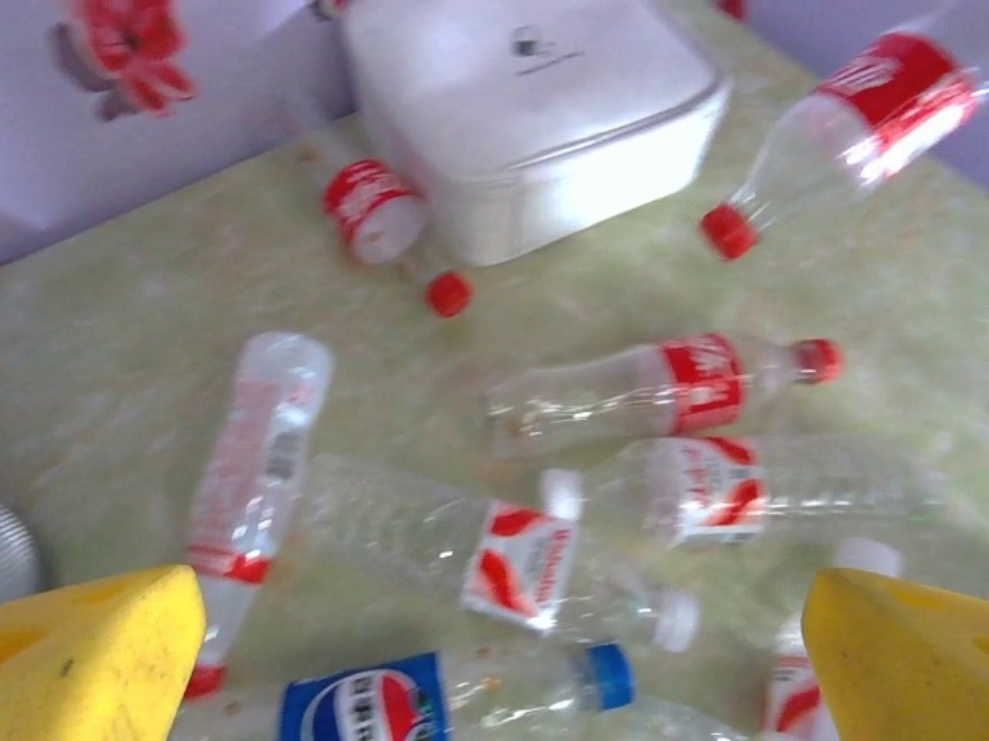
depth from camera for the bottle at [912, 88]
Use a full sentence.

The bottle at [912, 88] lies at roughly 28.4 cm from the camera.

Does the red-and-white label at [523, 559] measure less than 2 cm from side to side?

No.

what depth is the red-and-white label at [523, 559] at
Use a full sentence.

The distance between the camera and the red-and-white label at [523, 559] comes out to 31.2 cm.

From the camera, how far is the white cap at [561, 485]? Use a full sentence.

The white cap at [561, 485] sits 35.3 cm from the camera.

